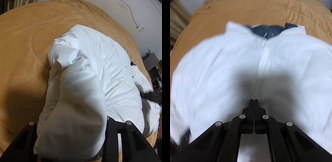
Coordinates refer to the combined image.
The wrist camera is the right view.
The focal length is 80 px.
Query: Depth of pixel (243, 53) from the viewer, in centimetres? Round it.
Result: 15 centimetres.
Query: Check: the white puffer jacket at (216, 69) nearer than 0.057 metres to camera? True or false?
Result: False.
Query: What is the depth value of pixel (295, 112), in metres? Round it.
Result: 0.11 metres.
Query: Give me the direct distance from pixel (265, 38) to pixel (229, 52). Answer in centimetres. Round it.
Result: 9 centimetres.
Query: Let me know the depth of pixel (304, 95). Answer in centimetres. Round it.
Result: 11 centimetres.
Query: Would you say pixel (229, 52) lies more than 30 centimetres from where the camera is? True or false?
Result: False.
